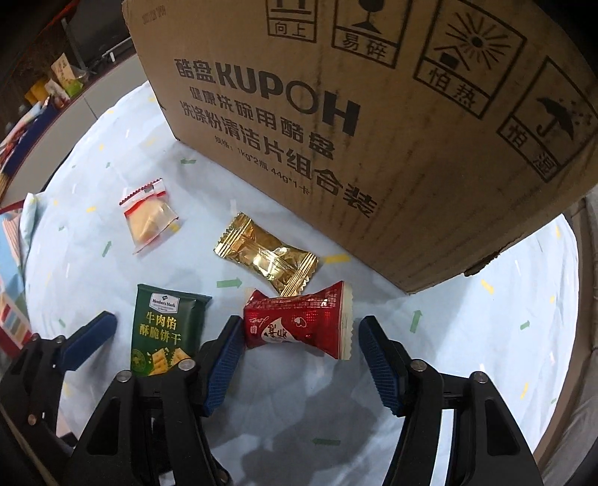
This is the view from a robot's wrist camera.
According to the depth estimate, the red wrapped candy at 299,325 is 0.10 metres from the camera.
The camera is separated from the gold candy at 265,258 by 0.13 metres.
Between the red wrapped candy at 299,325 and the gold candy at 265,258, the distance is 0.05 metres.
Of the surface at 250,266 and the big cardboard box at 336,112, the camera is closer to the big cardboard box at 336,112.
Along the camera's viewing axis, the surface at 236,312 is 0.13 metres out.
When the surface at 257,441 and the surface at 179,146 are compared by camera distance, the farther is the surface at 179,146.
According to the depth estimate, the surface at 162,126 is 0.19 metres from the camera.
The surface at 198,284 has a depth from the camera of 0.13 metres.
